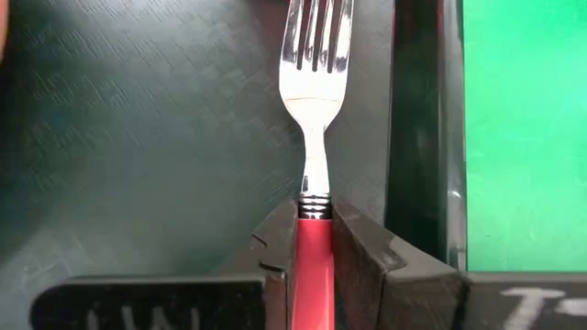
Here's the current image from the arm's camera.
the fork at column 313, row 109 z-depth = 11.4cm.
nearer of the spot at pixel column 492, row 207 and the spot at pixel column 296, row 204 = The spot at pixel column 296, row 204.
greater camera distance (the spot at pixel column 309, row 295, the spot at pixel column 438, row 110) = The spot at pixel column 438, row 110.
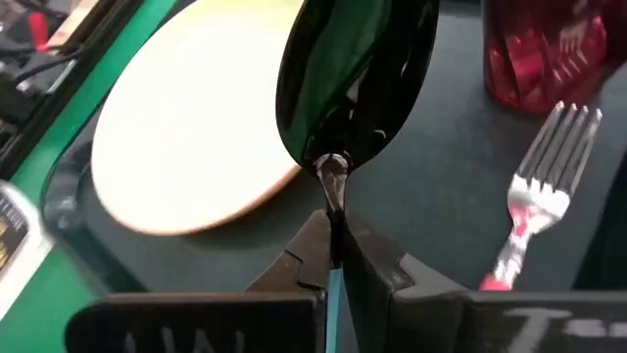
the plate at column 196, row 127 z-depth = 29.0cm.
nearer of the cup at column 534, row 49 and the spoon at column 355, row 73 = The spoon.
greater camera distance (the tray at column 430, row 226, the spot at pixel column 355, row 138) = The tray at column 430, row 226.
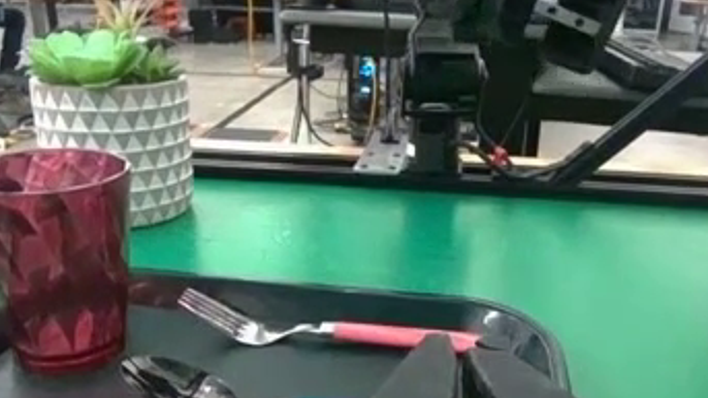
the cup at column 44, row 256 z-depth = 39.6cm.
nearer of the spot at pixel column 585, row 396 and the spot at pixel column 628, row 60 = The spot at pixel column 585, row 396.
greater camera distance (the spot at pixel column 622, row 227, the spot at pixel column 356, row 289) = The spot at pixel column 622, row 227.
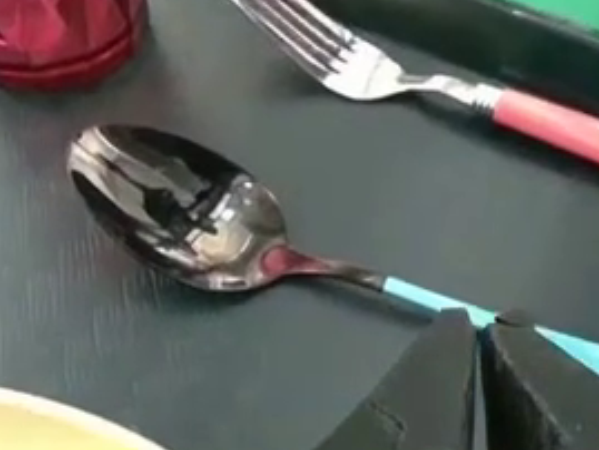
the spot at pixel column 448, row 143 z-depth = 24.6cm.
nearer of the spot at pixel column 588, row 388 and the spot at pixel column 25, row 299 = The spot at pixel column 588, row 388.
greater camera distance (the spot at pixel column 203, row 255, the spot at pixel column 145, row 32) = The spot at pixel column 145, row 32.
